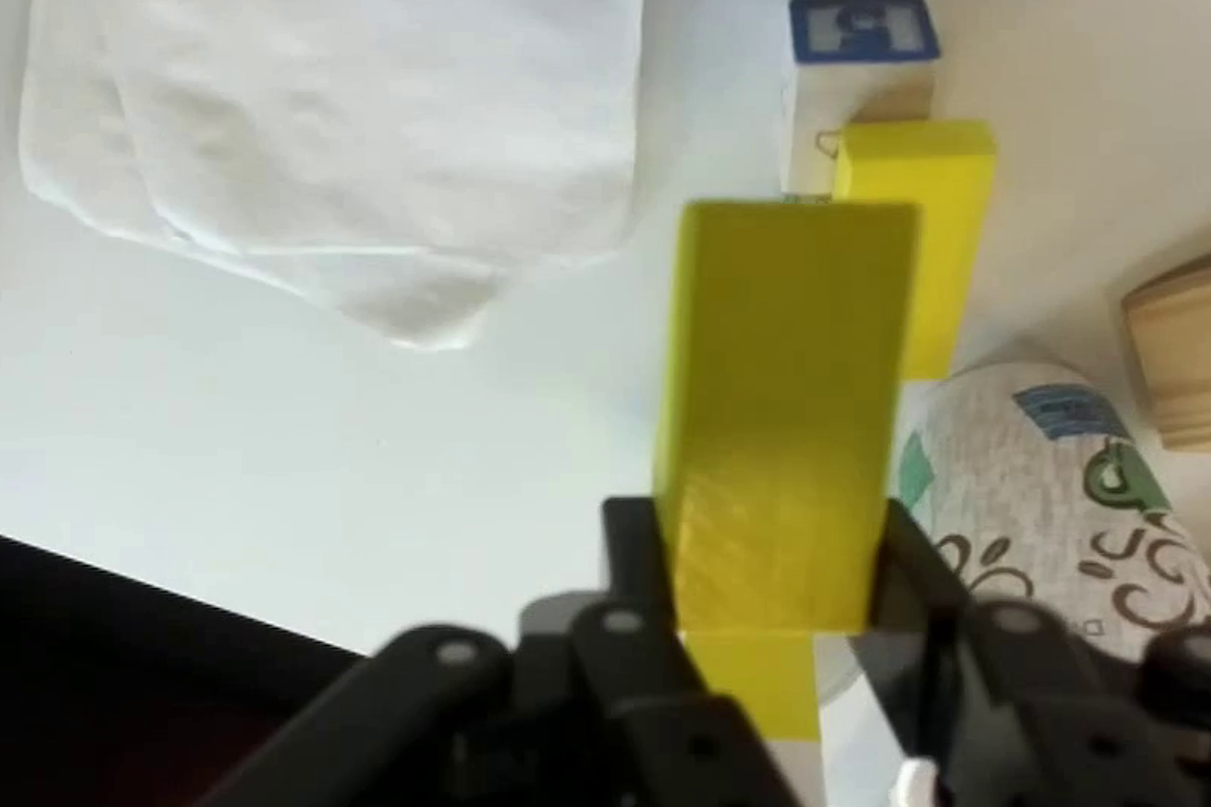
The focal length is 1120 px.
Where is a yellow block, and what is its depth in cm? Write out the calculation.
Location: (790, 297)
Edge pixels: (659, 452), (885, 478)
Size in the image = √((885 − 659)² + (478 − 452)²) = 227 px
True size ≈ 3.2 cm
Distance from the camera = focal length × true size / size in the image = 1120 × 3.2 / 227 = 15.8 cm
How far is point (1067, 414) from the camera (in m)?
0.293
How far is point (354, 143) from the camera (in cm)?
27.7
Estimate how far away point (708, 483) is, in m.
0.158
